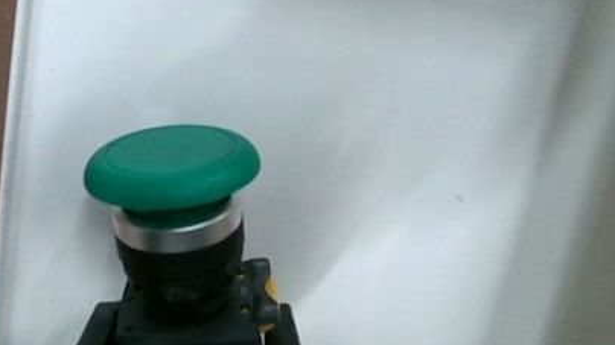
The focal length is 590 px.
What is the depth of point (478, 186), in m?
0.198
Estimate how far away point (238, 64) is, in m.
0.179
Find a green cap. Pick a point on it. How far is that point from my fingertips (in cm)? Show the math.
Where the fingertips would meet: at (193, 333), depth ≈ 16.4 cm
Green cap: at (172, 166), depth ≈ 12.8 cm
Forward = object depth - fingertip depth = 12.8 - 16.4 = -3.6 cm
Right of the fingertips ≈ -0.2 cm
Down from the fingertips ≈ -5.0 cm
Distance = √(forward² + right² + down²) = √((-3.6)² + (-0.2)² + (-5.0)²) = 6.2 cm
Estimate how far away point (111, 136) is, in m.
0.165
